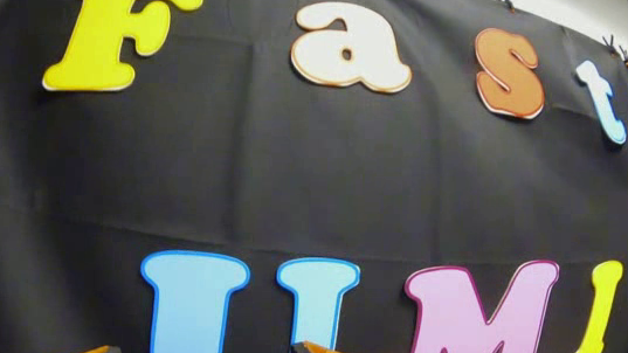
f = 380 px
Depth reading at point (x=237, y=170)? 564 millimetres
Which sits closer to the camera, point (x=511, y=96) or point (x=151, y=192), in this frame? point (x=151, y=192)
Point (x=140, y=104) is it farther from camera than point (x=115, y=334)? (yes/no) yes
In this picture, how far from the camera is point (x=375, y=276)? 563 millimetres
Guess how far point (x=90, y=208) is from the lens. 497 millimetres
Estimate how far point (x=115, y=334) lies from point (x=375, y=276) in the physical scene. 410 millimetres
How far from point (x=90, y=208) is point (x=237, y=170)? 243 millimetres
